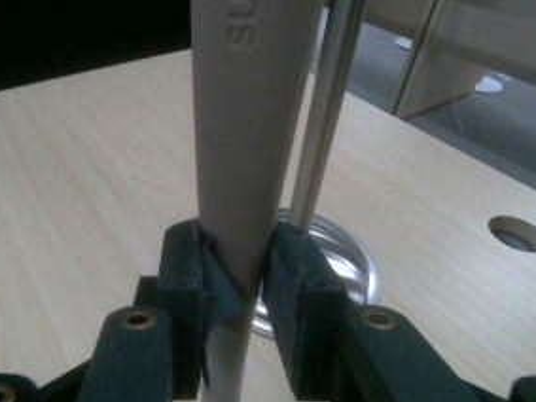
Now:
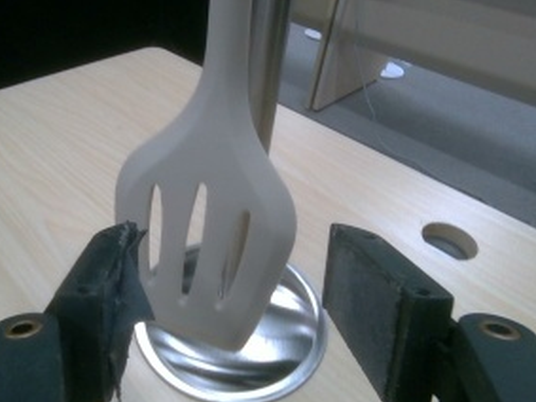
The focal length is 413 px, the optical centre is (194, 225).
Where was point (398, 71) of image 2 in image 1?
[496, 85]
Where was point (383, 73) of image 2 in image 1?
[478, 86]
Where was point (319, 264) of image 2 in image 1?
[378, 238]
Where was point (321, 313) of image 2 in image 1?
[374, 278]
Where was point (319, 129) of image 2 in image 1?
[394, 122]
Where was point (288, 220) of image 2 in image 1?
moved
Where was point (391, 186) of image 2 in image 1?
[462, 179]
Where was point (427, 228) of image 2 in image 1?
[494, 220]
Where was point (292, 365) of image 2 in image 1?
hidden
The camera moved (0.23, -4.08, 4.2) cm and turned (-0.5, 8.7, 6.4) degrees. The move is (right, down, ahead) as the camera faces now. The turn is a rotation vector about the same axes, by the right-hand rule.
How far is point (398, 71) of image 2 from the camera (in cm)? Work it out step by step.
Match in image 1: (496, 85)
Lens distortion: small
Corrected for the turn = (496, 85) rotated by (0.5, -8.7, -6.4) degrees = (394, 67)
Shift in x = 394 − 398 = -4 px, too small to triangulate
Estimated depth ≈ 238.1 cm
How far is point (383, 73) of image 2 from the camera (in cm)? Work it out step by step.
Match in image 1: (478, 86)
Lens distortion: small
Corrected for the turn = (478, 86) rotated by (0.5, -8.7, -6.4) degrees = (379, 69)
Shift in x = 379 − 383 = -4 px, too small to triangulate
Estimated depth ≈ 233.0 cm
